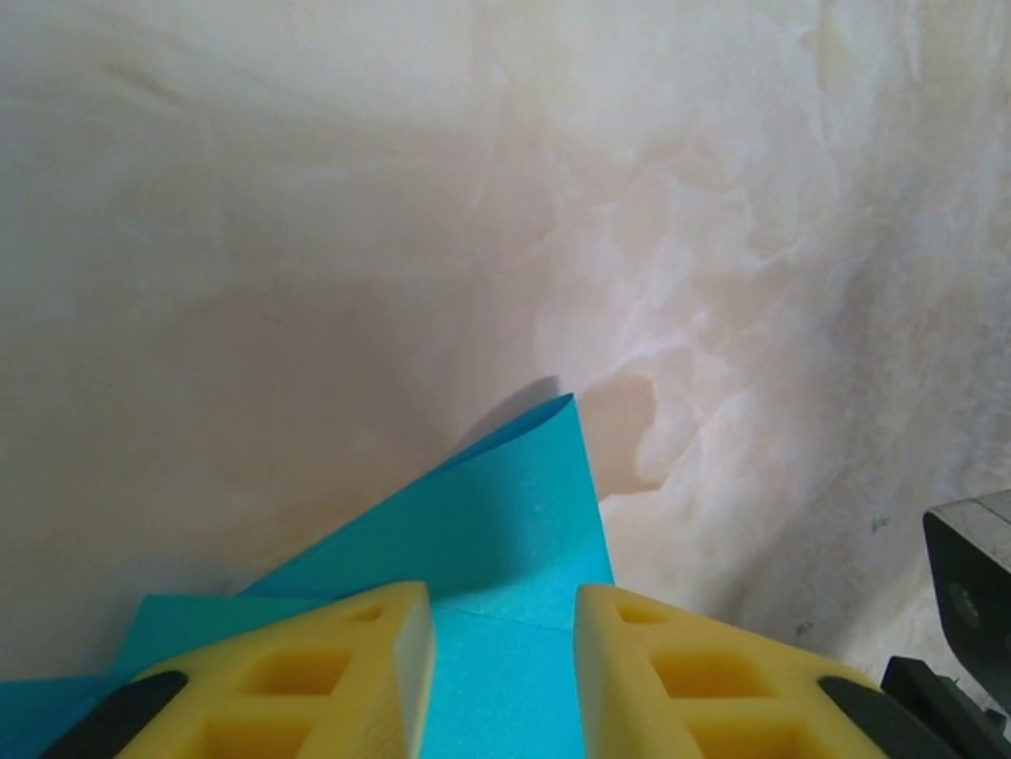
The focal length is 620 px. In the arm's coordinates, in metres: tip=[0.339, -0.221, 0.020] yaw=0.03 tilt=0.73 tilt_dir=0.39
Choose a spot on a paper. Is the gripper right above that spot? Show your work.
Paper: pixel (496, 528)
Where the gripper would land: (476, 595)
Gap right in the picture ≈ 0.003 m
Gap up in the picture ≈ 0.010 m
Picture right, in the arm's axes = (cos(yaw), sin(yaw)) = (cos(0.03), sin(0.03)) = (1.000, 0.030)
Picture up, in the arm's axes = (-sin(yaw), cos(yaw)) = (-0.030, 1.000)
Move = gap right × picture right + gap up × picture up = 0.003 × (1.000, 0.030) + 0.010 × (-0.030, 1.000) = (0.003, 0.010) m
Target = tip + move = (0.339, -0.221) + (0.003, 0.010) = (0.342, -0.211) m
Distance to move = √(0.003² + 0.010²) = 0.010 m
Lined up (within 0.02 m)? 0.010 < 0.02, so yes
